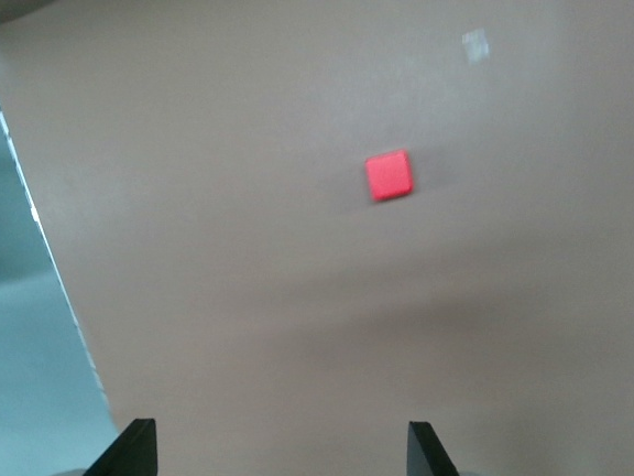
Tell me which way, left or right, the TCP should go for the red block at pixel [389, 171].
Right!
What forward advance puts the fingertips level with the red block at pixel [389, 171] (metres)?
Close to 0.353 metres.
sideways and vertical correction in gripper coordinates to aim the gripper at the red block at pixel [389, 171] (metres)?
You'd move 0.102 metres right and 0.147 metres up.
